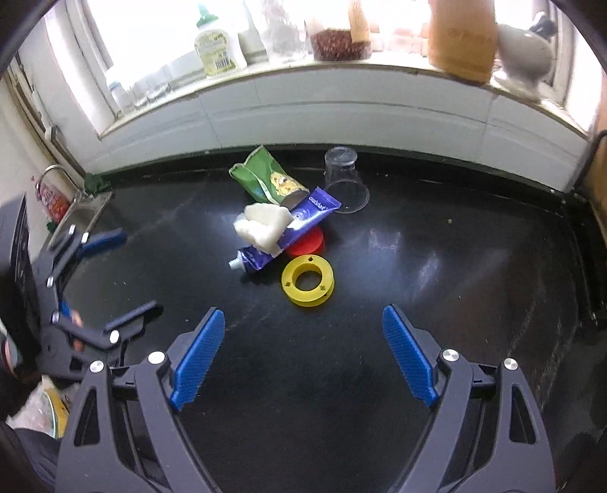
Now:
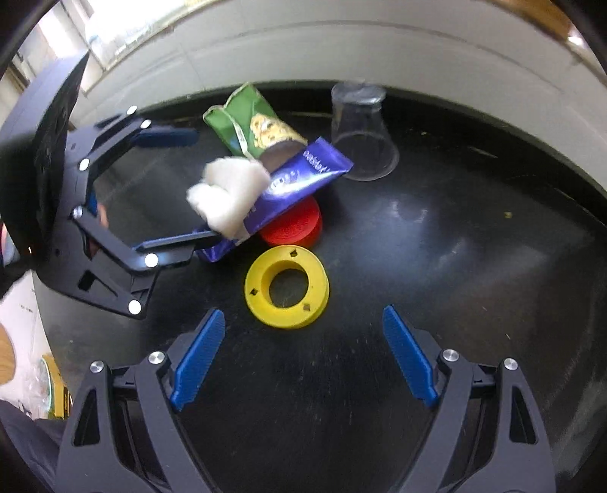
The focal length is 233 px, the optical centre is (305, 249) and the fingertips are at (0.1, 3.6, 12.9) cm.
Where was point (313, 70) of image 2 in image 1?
[308, 136]
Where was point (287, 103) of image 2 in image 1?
[289, 161]
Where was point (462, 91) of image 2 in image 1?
[411, 142]
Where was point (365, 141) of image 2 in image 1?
[346, 186]
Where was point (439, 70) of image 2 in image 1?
[394, 130]
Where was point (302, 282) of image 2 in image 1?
[317, 279]
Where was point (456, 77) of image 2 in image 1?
[405, 133]
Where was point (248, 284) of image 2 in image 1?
[284, 280]
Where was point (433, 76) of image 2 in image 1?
[390, 134]
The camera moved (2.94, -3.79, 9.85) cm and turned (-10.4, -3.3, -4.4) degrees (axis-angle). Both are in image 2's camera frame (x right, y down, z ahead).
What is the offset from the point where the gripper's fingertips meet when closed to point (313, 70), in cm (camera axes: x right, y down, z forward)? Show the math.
Match in image 1: (308, 136)
Lens distortion: noticeable, but triangulation still works here
With the camera's turn undone = (308, 136) rotated by (10.4, 3.3, 4.4) degrees = (334, 79)
Parallax in x = 334 - 313 = 21 px
Pixels from centre = 334 - 305 = 29 px
Depth = (focal length * move right - pixels from centre * move ahead) / parallax = (233 * 2.94 - 29 * 9.85) / 21 = (685.02 - 285.65) / 21 = 399.37 / 21 = 19.0 cm
Right of the camera ~ 0.8 cm
Down from the camera ~ -18.7 cm
From the fingertips = (right, down, depth) - fingertips = (0.8, -18.7, 19.0) - (0.1, 3.6, 12.9) = (0.7, -22.3, 6.1) cm
Between the fingers? no
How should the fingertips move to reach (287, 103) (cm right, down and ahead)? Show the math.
Match in image 1: (289, 161)
Lens distortion: too large to triangulate
Estimated depth ~ 24.0 cm
Right of the camera ~ -2.2 cm
Down from the camera ~ -17.5 cm
From the fingertips = (right, down, depth) - fingertips = (-2.2, -17.5, 24.0) - (0.1, 3.6, 12.9) = (-2.3, -21.1, 11.1) cm
Between the fingers? no
